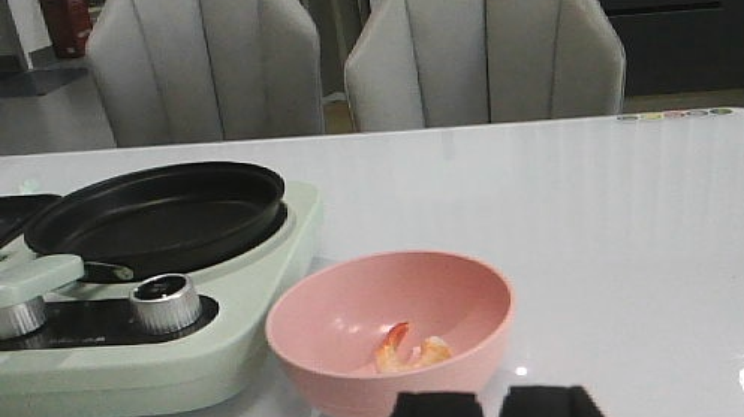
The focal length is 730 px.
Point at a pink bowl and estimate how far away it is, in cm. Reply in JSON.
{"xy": [327, 323], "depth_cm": 43.2}
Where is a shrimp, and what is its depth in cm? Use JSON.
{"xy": [386, 351], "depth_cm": 43.4}
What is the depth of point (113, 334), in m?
0.385
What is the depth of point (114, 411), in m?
0.379
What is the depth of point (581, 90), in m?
1.241
